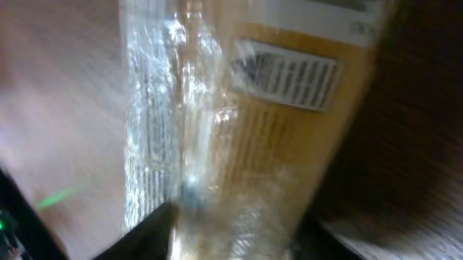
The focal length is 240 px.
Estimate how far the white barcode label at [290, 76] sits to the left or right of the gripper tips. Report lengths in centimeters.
right 1.6 centimeters
